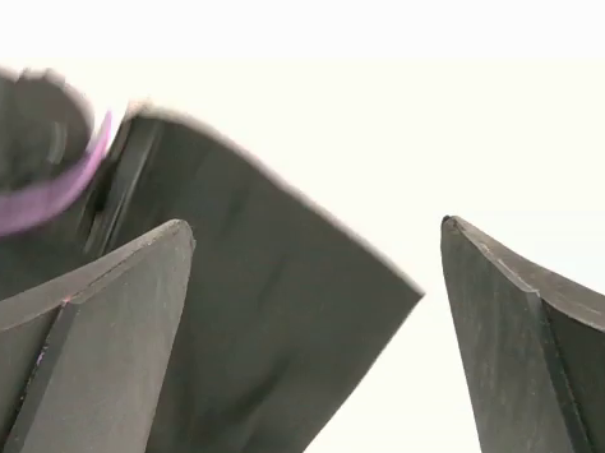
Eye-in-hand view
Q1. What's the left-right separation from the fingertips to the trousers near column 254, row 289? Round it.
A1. left by 7 centimetres

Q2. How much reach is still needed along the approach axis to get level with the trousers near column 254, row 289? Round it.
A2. approximately 14 centimetres

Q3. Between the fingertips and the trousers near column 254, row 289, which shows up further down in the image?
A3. the trousers near column 254, row 289

